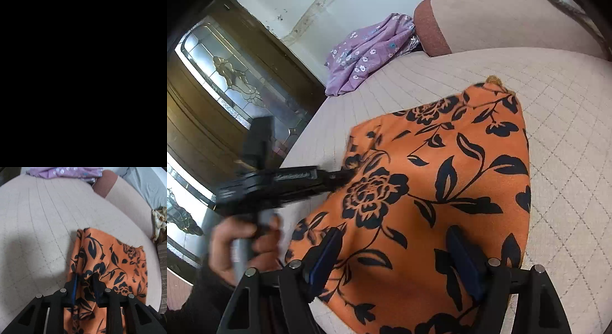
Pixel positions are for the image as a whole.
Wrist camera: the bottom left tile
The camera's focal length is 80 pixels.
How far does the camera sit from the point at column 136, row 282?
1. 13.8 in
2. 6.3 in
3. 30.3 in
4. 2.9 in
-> 2
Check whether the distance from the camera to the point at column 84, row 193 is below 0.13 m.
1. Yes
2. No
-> 2
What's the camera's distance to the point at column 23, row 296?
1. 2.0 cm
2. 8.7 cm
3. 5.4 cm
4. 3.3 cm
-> 2
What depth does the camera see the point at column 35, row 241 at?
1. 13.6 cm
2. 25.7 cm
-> 1
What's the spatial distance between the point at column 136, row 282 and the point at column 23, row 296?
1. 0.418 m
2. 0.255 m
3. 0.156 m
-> 2
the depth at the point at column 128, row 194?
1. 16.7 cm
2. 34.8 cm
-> 2
